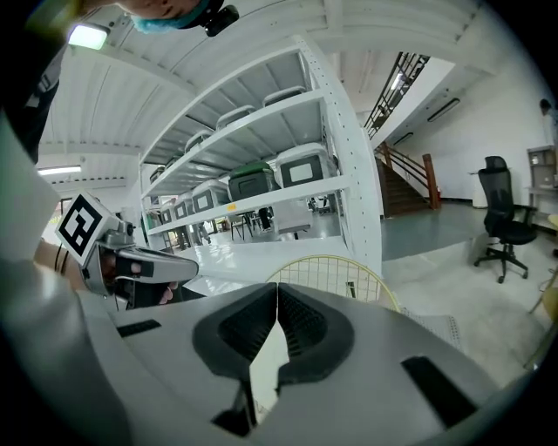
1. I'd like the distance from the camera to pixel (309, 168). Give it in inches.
I'd say 25.8 inches.
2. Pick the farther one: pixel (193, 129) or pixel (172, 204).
I'd go with pixel (172, 204).
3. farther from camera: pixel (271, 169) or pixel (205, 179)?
Pixel (205, 179), it's more distant.
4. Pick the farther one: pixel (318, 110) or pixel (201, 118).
Looks like pixel (201, 118).
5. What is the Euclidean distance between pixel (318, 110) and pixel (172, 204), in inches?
Close to 59.5 inches.
